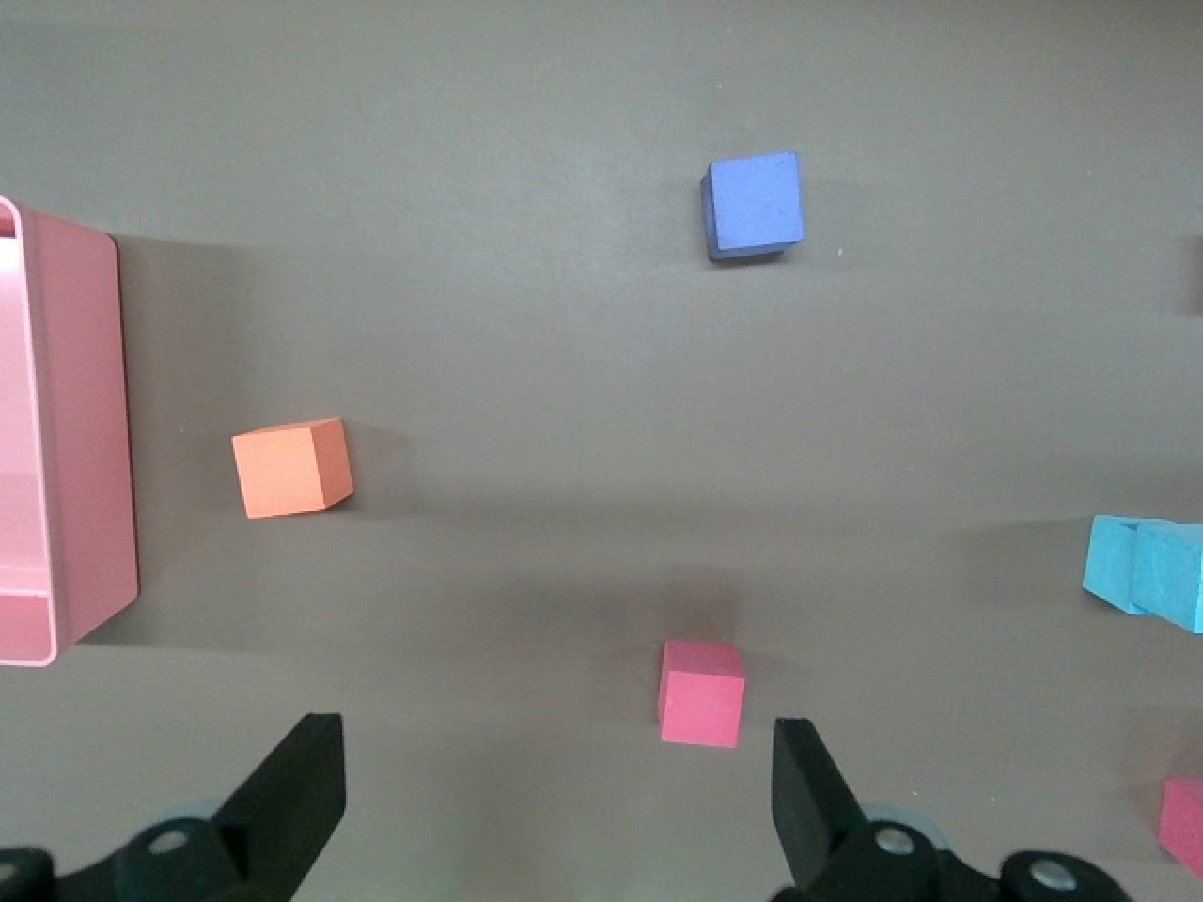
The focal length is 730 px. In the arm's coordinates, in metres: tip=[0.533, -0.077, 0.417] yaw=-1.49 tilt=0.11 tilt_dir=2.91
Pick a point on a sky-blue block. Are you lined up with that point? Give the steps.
Sky-blue block: at (749, 192)
Going straight down, the gripper lands at: (612, 435)
Offset right in the image ≈ 0.098 m
Offset up in the image ≈ 0.173 m
Image right, in the arm's axes = (cos(yaw), sin(yaw)) = (cos(-1.49), sin(-1.49)) = (0.081, -0.997)
Image up, in the arm's axes = (-sin(yaw), cos(yaw)) = (0.997, 0.081)
Move = offset right * image right + offset up * image up = 0.098 * (0.081, -0.997) + 0.173 * (0.997, 0.081) = (0.180, -0.084) m
Target = tip + move = (0.533, -0.077) + (0.180, -0.084) = (0.713, -0.161) m
Length of the move = sqrt(0.180^2 + (-0.084)^2) = 0.199 m
Lined up (within 0.02 m)? 0.199 >= 0.02, so no
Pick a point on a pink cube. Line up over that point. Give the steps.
Pink cube: at (703, 671)
Going straight down, the gripper lands at: (612, 435)
Offset right in the image ≈ 0.067 m
Offset up in the image ≈ -0.173 m
Image right, in the arm's axes = (cos(yaw), sin(yaw)) = (cos(-1.49), sin(-1.49)) = (0.081, -0.997)
Image up, in the arm's axes = (-sin(yaw), cos(yaw)) = (0.997, 0.081)
Move = offset right * image right + offset up * image up = 0.067 * (0.081, -0.997) + (-0.173) * (0.997, 0.081) = (-0.167, -0.081) m
Target = tip + move = (0.533, -0.077) + (-0.167, -0.081) = (0.366, -0.158) m
Length of the move = sqrt((-0.167)^2 + (-0.081)^2) = 0.186 m
Lined up to begin with (within 0.02 m)? 0.186 >= 0.02, so no
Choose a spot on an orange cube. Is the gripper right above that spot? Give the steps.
Orange cube: at (294, 468)
Going straight down, the gripper lands at: (612, 435)
Offset right in the image ≈ -0.230 m
Offset up in the image ≈ -0.011 m
Image right, in the arm's axes = (cos(yaw), sin(yaw)) = (cos(-1.49), sin(-1.49)) = (0.081, -0.997)
Image up, in the arm's axes = (-sin(yaw), cos(yaw)) = (0.997, 0.081)
Move = offset right * image right + offset up * image up = -0.230 * (0.081, -0.997) + (-0.011) * (0.997, 0.081) = (-0.030, 0.228) m
Target = tip + move = (0.533, -0.077) + (-0.030, 0.228) = (0.503, 0.151) m
Length of the move = sqrt((-0.030)^2 + 0.228^2) = 0.230 m
Lined up (within 0.02 m)? 0.230 >= 0.02, so no
